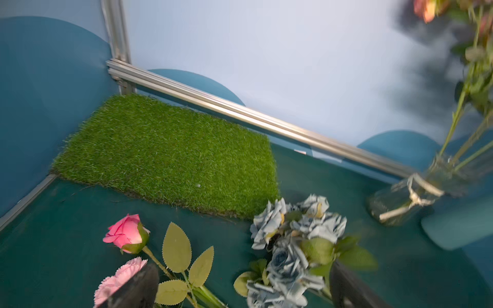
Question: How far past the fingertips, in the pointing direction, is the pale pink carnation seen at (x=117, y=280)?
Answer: 7.1 cm along the approach axis.

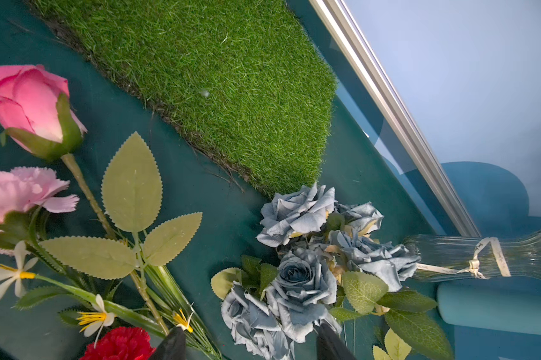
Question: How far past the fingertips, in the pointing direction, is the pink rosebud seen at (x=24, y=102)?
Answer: 8.4 cm along the approach axis.

